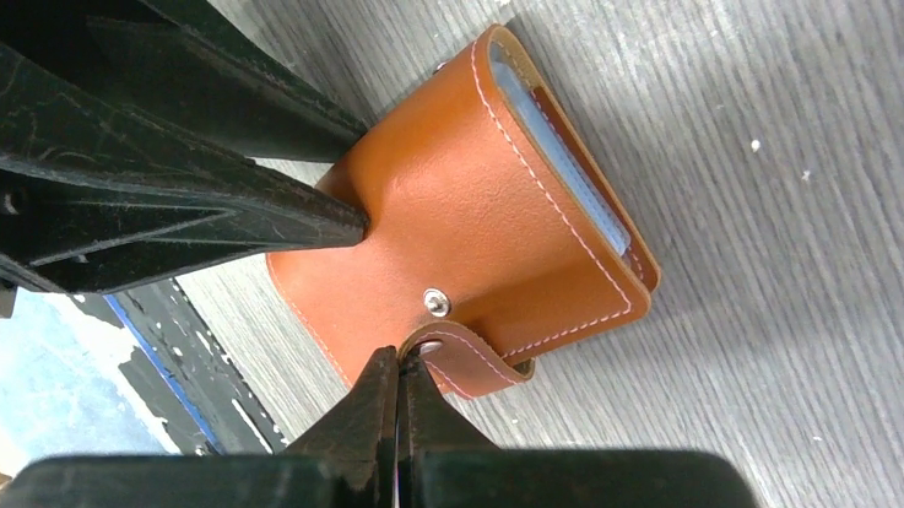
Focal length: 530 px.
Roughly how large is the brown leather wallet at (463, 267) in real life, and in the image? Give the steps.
Actual size ≈ 7.9 cm
Opposite edges: (373, 127), (532, 373)
Apparent size = √((532 − 373)² + (373 − 127)²) = 293 px
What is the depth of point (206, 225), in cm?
13.3
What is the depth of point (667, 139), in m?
0.12
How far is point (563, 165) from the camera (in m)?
0.11
